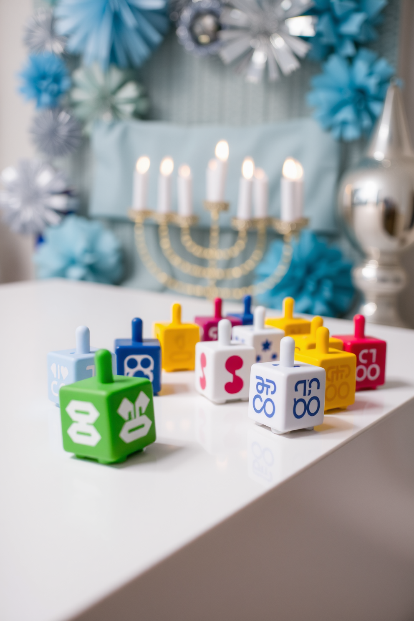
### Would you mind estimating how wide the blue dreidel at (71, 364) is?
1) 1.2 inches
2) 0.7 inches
1)

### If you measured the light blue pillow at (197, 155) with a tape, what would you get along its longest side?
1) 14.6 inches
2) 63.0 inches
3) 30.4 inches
1)

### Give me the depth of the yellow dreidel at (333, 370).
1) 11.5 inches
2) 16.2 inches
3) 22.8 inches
3)

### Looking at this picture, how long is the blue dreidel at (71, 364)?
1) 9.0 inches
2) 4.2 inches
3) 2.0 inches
3)

